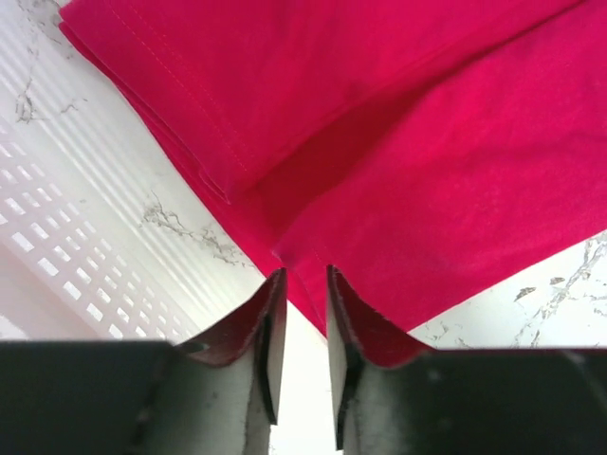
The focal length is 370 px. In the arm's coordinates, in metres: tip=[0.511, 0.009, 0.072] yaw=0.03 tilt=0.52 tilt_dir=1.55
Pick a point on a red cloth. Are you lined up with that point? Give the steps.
Red cloth: pixel (408, 144)
Where the gripper would land: (302, 228)
Gap right in the image ~ 0.052 m
Gap up in the image ~ 0.043 m
Image right, in the arm's axes = (cos(yaw), sin(yaw)) = (cos(0.03), sin(0.03)) = (1.000, 0.030)
Image up, in the arm's axes = (-sin(yaw), cos(yaw)) = (-0.030, 1.000)
Move = gap right * image right + gap up * image up = 0.052 * (1.000, 0.030) + 0.043 * (-0.030, 1.000) = (0.051, 0.045) m
New position = tip + move = (0.511, 0.009) + (0.051, 0.045) = (0.562, 0.054) m
Length of the move = sqrt(0.051**2 + 0.045**2) = 0.068 m
Lined up (within 0.02 m)? 0.068 >= 0.02, so no
